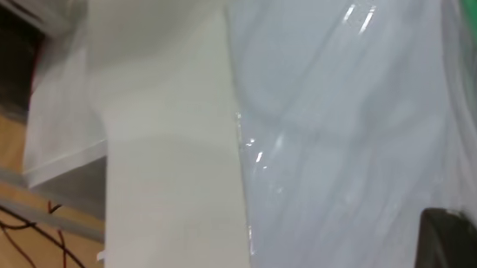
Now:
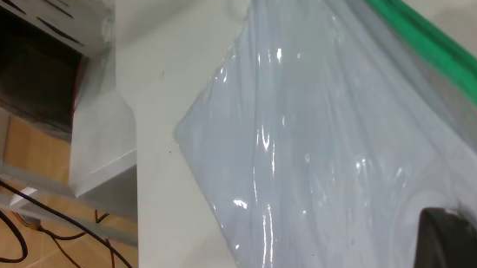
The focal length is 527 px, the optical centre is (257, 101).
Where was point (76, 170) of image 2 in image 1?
[31, 158]
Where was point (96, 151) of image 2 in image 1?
[53, 139]
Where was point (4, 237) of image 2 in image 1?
out of view
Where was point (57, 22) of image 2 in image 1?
out of view
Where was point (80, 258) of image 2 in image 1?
[28, 244]
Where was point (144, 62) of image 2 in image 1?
[123, 67]
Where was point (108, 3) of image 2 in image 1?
out of view
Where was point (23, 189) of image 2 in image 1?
out of view
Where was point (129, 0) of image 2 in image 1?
out of view
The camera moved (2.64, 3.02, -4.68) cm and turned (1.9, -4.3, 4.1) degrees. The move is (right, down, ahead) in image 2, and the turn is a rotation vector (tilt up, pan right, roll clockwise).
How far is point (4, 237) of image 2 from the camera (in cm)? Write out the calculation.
Match in image 1: out of view, so can't triangulate
Estimated depth ≈ 192.0 cm
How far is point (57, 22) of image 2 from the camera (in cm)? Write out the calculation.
Match in image 1: out of view, so can't triangulate
Estimated depth ≈ 114.5 cm
